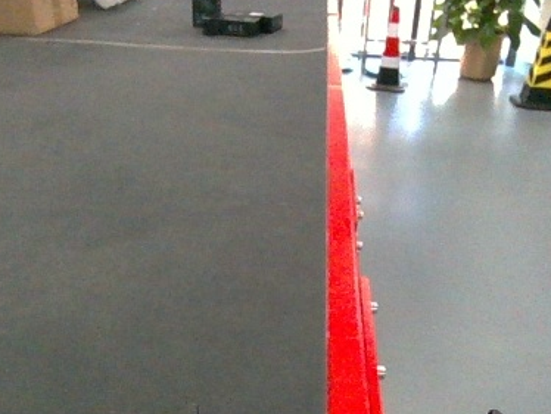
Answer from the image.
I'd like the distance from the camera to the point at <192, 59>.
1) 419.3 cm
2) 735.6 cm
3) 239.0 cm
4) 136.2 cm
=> 4) 136.2 cm
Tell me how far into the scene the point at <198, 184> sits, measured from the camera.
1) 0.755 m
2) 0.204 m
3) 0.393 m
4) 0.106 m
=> 1) 0.755 m
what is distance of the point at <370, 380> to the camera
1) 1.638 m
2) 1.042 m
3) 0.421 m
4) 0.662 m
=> 3) 0.421 m
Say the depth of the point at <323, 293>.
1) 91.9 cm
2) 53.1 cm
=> 2) 53.1 cm
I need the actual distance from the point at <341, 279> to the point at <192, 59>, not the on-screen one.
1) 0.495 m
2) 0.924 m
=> 2) 0.924 m
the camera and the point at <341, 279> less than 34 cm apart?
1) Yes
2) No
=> 2) No
